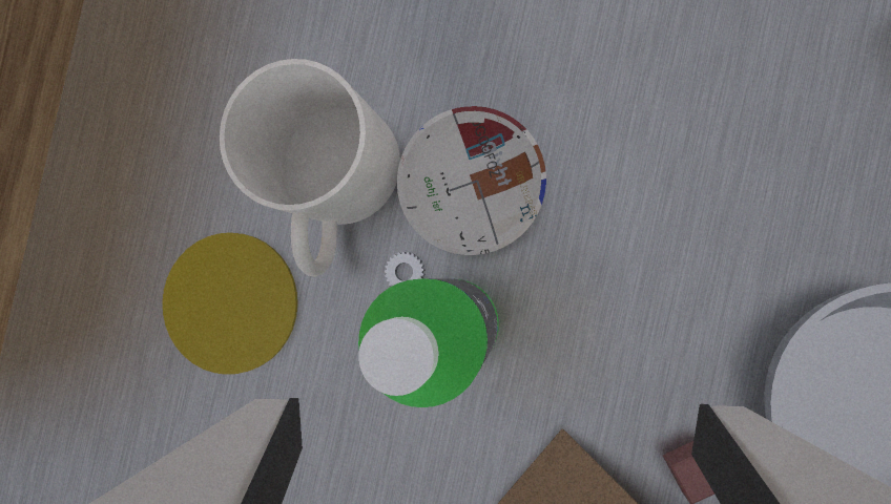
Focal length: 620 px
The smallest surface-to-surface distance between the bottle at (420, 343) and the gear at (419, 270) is 0.4 cm.
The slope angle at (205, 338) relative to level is 0 deg.
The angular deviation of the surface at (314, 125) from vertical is 90 deg.
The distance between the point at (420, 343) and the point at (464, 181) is 19.9 cm.
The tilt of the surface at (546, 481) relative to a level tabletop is 29 deg.
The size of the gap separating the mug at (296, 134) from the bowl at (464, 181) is 0.5 cm.
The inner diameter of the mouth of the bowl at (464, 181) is 9.0 cm.
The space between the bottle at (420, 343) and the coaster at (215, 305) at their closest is 8.0 cm.
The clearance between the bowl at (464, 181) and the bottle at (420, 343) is 1.6 cm.
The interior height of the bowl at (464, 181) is 2.1 cm.
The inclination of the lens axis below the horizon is 82 deg.
